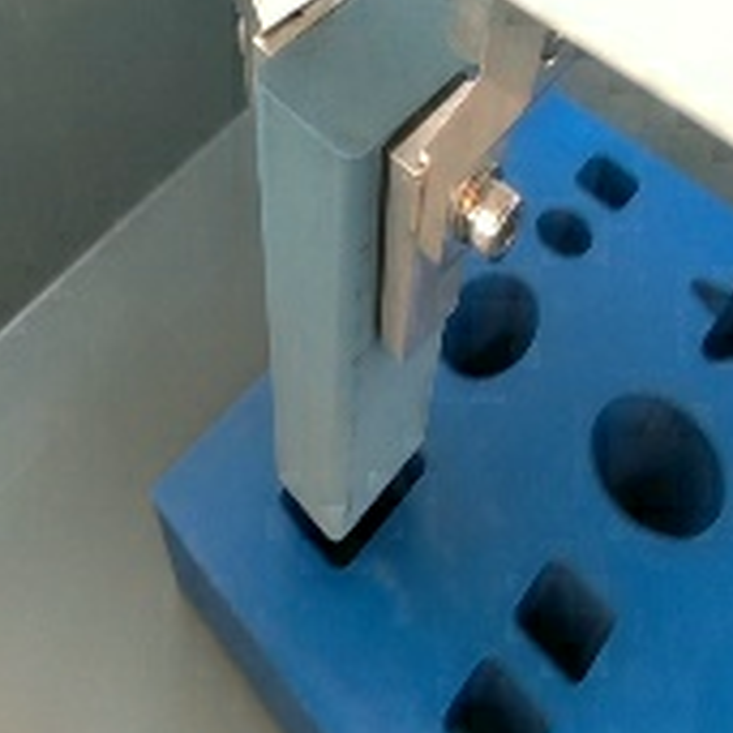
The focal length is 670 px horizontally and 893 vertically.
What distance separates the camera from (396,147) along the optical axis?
11.4 cm

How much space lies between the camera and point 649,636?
0.636 ft

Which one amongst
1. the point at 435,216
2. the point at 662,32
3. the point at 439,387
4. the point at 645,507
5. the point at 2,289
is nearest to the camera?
the point at 662,32

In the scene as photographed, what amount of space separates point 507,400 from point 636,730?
86 mm

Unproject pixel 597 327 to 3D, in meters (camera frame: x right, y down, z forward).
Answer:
(0.084, -0.010, 0.249)

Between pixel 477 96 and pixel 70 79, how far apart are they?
0.818 feet

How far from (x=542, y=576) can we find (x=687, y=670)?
0.043 m

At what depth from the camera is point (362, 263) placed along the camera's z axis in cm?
12.6

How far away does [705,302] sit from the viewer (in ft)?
0.869

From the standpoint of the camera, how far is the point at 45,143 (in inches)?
11.62

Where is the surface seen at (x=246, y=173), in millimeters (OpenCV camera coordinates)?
(-64, -77, 356)

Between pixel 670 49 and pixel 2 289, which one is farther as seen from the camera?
pixel 2 289

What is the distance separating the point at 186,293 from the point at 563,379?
174 millimetres

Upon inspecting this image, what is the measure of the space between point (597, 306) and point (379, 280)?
0.147 m

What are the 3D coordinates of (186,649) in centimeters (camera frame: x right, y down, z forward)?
(-6.4, 7.6, 23.2)

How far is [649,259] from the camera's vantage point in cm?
26.8

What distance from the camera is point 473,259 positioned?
261mm

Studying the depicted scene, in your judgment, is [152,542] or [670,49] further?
[152,542]

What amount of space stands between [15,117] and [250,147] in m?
0.122

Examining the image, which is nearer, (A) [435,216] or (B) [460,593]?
(A) [435,216]

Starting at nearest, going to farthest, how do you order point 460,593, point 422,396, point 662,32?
point 662,32 < point 422,396 < point 460,593

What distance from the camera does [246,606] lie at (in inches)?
7.49

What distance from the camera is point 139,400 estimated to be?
11.11 inches
